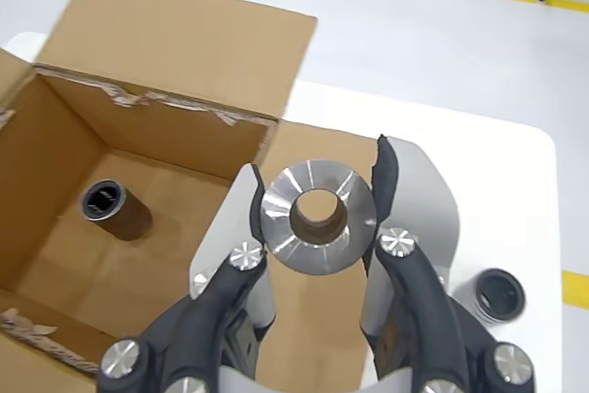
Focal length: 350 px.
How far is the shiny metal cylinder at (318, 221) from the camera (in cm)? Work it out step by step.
Actual size ≈ 3.6 cm
Edges: (308, 160), (327, 275)
Size in the image = √((327 − 308)² + (275 − 160)²) = 117 px
Depth = focal length × actual size / size in the image = 350 × 3.6 / 117 = 10.8 cm
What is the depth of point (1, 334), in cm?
22.4
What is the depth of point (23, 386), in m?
0.21
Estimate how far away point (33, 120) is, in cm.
37.8
